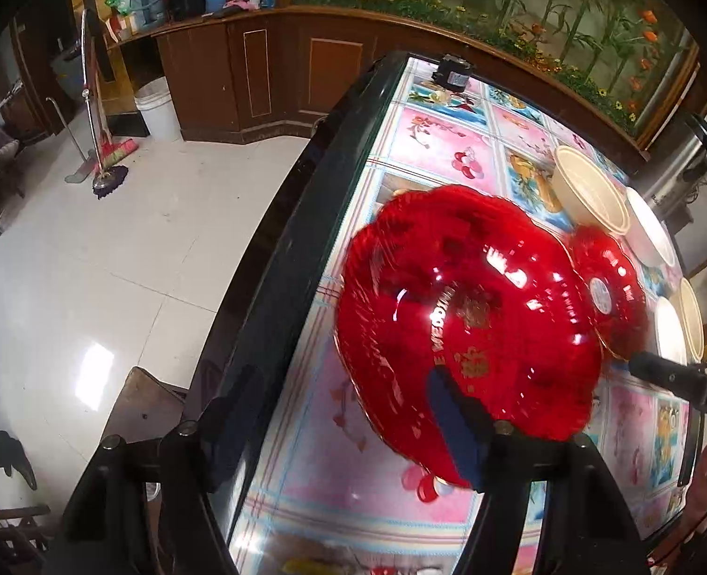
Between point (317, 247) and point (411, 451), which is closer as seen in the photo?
point (411, 451)

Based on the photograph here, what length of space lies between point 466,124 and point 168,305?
42.18 inches

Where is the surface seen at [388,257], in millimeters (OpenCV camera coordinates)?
(23, -20, 192)

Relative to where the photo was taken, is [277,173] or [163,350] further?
[277,173]

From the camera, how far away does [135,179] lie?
116.6cm

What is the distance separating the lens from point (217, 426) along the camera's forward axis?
0.073 meters

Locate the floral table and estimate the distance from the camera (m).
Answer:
(318,445), 0.154 m

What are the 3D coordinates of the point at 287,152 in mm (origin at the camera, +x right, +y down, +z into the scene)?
(-332, -690, 1326)

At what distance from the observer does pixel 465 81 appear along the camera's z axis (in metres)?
0.373

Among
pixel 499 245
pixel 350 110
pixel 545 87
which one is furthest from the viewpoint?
pixel 545 87

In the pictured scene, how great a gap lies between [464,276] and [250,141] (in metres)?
1.495

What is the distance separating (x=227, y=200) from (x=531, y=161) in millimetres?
1178

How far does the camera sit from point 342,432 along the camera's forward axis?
0.526 ft

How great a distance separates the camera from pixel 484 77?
0.444 m

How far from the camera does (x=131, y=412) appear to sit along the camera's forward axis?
0.344 meters

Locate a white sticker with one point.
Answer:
(601, 296)

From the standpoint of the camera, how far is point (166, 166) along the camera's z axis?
1.218 metres

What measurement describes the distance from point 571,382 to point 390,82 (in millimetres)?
454

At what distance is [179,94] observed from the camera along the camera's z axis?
3.369 ft
